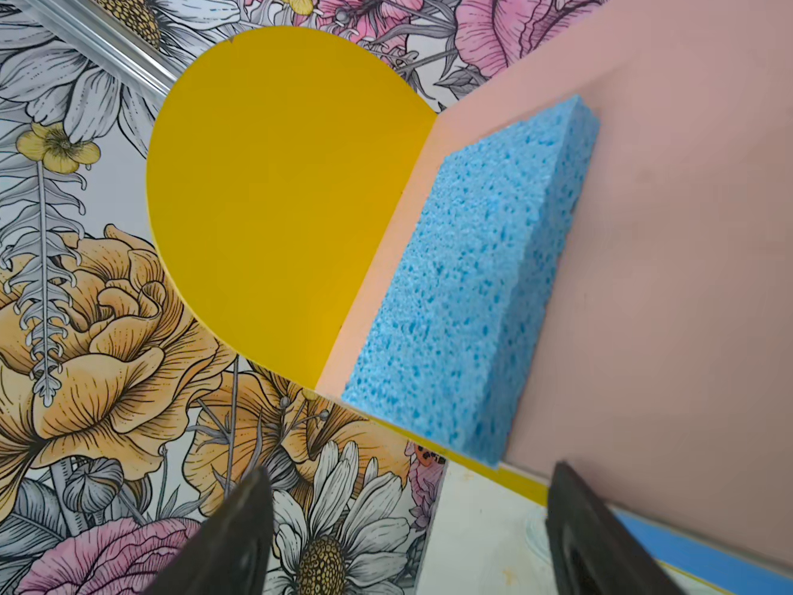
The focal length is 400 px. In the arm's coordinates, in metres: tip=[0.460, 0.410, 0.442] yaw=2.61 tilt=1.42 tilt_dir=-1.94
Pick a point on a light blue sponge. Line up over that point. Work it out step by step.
Light blue sponge: pixel (467, 282)
Going straight down, the gripper lands at: (488, 523)
Offset right in the picture: about 0.017 m, after correcting for the viewing angle (in raw pixels, the point is left of the landing spot)
Offset up in the picture: about 0.061 m
Picture right, in the arm's axes = (cos(yaw), sin(yaw)) = (cos(2.61), sin(2.61)) = (-0.862, 0.507)
Picture up, in the arm's axes = (-sin(yaw), cos(yaw)) = (-0.507, -0.862)
Move = offset right * picture right + offset up * picture up = 0.017 * (-0.862, 0.507) + 0.061 * (-0.507, -0.862) = (-0.046, -0.044) m
New position = tip + move = (0.460, 0.410) + (-0.046, -0.044) = (0.414, 0.366) m
Distance to move = sqrt((-0.046)^2 + (-0.044)^2) = 0.064 m
Lined up before the move (within 0.02 m)? 0.064 >= 0.02, so no
